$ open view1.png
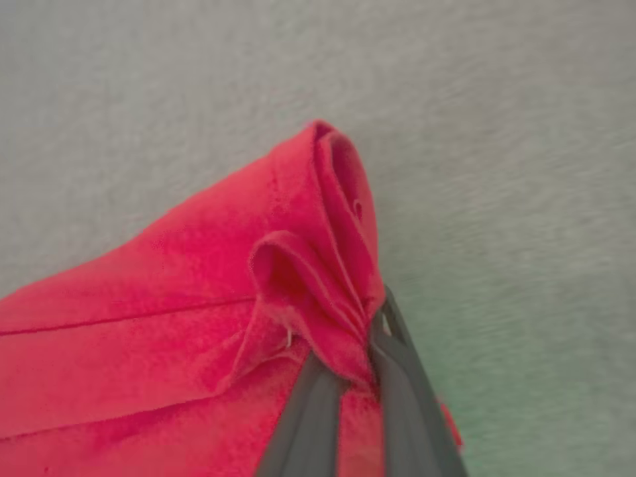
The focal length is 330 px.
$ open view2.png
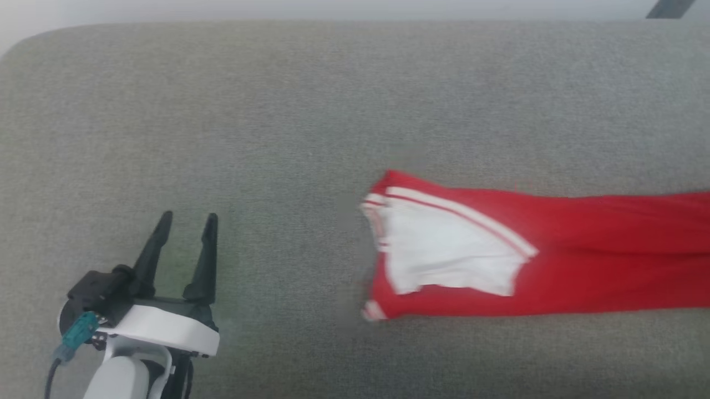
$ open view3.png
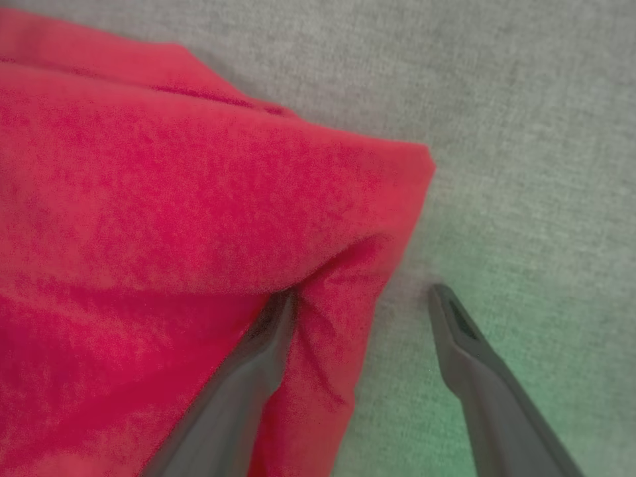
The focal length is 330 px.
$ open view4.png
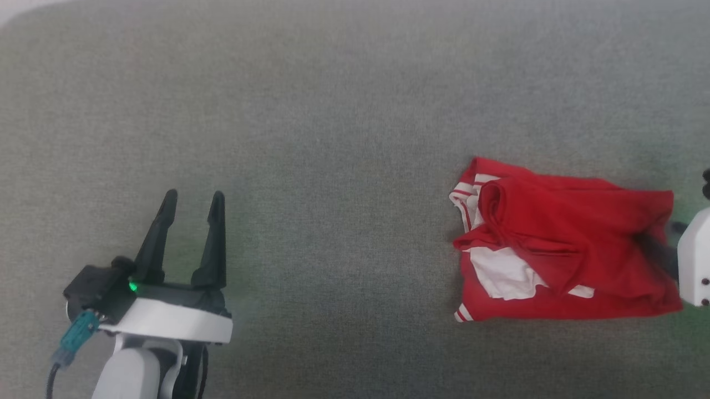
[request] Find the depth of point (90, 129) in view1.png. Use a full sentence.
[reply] The camera's distance to point (90, 129) in view1.png comes out to 216 millimeters.
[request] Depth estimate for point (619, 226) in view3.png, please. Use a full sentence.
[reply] Along the camera's viewing axis, point (619, 226) in view3.png is 91 millimeters out.
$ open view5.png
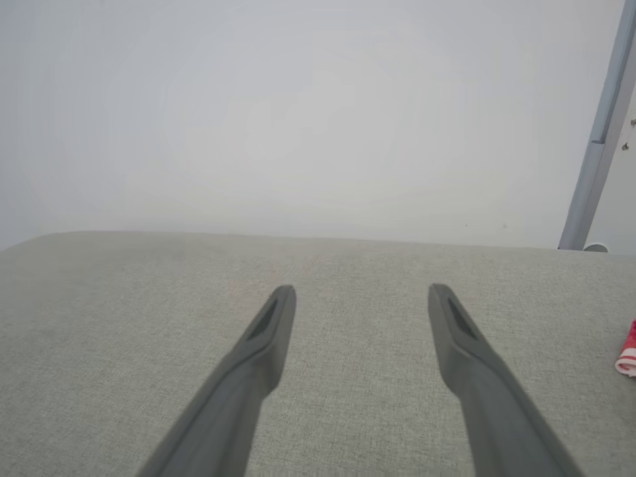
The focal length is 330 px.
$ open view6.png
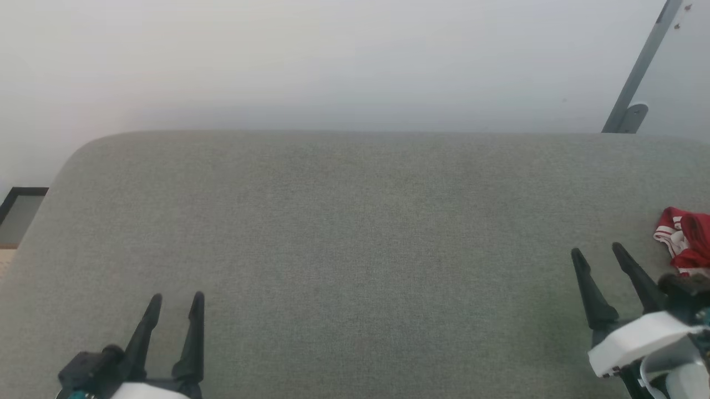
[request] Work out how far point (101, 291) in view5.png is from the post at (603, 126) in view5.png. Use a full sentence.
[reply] Going straight from point (101, 291) in view5.png to the post at (603, 126) in view5.png covers 752 millimeters.
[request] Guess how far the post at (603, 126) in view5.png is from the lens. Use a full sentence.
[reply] The post at (603, 126) in view5.png has a depth from the camera of 464 millimeters.
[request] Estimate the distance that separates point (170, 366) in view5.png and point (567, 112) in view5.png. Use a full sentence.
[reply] Point (567, 112) in view5.png lies at a distance from point (170, 366) in view5.png of about 622 millimeters.
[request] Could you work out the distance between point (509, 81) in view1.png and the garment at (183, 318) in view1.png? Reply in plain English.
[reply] Straight-line distance, point (509, 81) in view1.png to the garment at (183, 318) in view1.png: 193 millimeters.
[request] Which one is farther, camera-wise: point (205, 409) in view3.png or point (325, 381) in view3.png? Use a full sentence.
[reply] Of the pair point (205, 409) in view3.png and point (325, 381) in view3.png, the one farther out is point (325, 381) in view3.png.
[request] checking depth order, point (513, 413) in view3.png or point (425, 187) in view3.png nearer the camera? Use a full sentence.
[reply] Point (513, 413) in view3.png and point (425, 187) in view3.png differ in depth, and the closer of them is point (513, 413) in view3.png.
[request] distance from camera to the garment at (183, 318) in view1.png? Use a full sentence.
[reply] The garment at (183, 318) in view1.png has a depth from the camera of 154 millimeters.
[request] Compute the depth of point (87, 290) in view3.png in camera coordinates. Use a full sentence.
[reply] The image puts point (87, 290) in view3.png at a depth of 103 millimeters.
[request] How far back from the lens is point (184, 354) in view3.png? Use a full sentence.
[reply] Point (184, 354) in view3.png has a depth from the camera of 104 millimeters.
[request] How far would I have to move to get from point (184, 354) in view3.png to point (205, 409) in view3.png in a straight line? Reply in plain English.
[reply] Straight-line distance, point (184, 354) in view3.png to point (205, 409) in view3.png: 44 millimeters.
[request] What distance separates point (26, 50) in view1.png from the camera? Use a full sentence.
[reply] Relative to the camera, point (26, 50) in view1.png sits at a depth of 264 millimeters.
